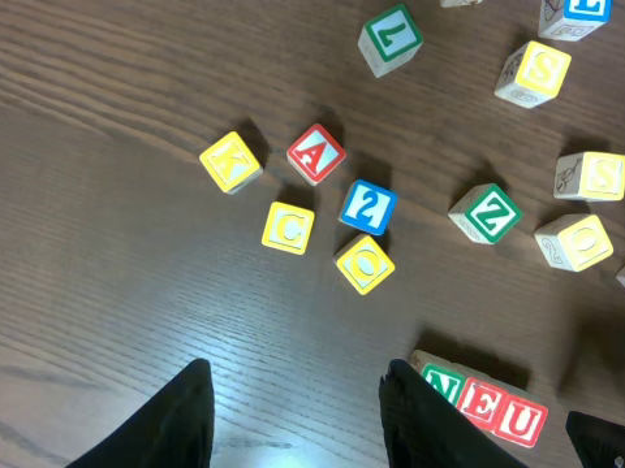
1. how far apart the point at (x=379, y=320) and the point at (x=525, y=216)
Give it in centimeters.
13.2
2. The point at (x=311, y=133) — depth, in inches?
10.9
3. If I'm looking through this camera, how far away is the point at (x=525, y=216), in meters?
0.317
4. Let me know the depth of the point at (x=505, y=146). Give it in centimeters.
31.4
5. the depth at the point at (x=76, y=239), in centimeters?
30.4
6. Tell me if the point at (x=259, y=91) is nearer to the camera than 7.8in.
Nope
